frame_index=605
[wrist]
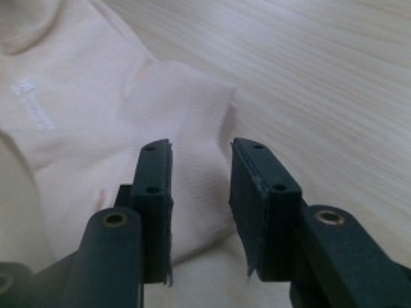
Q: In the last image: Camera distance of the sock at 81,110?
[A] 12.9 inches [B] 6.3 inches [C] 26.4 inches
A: B
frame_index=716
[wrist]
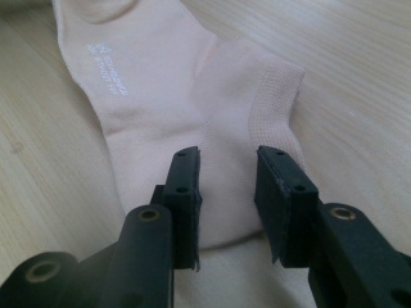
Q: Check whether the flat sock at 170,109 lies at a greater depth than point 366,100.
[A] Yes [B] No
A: B
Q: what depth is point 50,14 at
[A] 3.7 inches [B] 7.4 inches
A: B
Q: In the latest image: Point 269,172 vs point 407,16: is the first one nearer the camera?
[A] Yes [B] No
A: A
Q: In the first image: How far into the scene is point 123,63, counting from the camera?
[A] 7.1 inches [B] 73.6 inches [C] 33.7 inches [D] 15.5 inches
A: A
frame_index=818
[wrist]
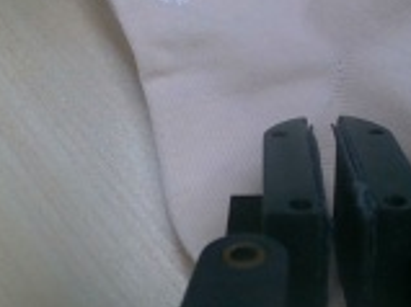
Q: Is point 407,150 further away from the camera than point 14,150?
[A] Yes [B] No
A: B
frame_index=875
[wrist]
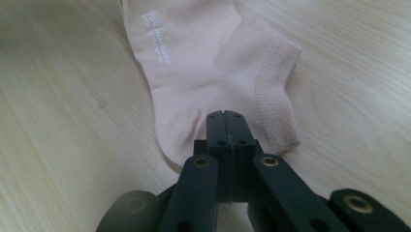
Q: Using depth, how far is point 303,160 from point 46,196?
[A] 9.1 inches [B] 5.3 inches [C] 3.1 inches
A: B
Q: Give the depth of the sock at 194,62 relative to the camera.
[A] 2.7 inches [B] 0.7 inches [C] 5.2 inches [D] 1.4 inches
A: C
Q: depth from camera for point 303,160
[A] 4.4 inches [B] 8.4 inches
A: A
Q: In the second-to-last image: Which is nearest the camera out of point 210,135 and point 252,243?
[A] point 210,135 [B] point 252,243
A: B
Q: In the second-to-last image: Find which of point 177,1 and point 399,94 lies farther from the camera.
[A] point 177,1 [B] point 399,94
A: A
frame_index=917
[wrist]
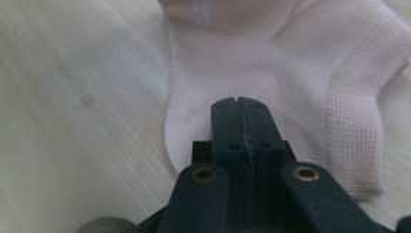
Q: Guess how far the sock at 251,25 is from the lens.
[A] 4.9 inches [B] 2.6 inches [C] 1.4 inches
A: A
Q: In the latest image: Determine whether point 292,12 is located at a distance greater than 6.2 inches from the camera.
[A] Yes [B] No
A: B
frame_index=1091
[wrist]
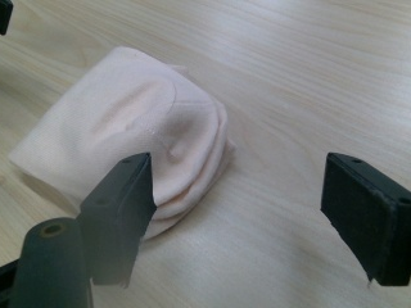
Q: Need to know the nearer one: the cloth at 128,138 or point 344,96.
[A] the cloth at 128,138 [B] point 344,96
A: A
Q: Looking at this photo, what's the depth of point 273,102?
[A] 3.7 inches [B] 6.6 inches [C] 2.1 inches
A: B
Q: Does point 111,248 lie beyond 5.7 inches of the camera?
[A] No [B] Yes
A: A
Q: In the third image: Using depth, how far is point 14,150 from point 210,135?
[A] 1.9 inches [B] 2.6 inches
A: A
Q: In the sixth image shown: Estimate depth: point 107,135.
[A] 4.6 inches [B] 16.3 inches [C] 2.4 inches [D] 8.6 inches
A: A
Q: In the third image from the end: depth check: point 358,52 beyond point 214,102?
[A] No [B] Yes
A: B
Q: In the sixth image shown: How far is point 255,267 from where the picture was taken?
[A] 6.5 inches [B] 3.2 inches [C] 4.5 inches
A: C
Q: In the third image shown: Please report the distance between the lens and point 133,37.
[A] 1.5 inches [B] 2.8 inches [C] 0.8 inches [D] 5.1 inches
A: D
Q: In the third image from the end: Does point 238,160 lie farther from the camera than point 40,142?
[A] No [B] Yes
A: A
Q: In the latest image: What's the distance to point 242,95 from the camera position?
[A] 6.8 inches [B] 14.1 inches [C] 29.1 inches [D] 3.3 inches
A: A
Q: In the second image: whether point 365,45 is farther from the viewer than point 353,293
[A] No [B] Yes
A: B
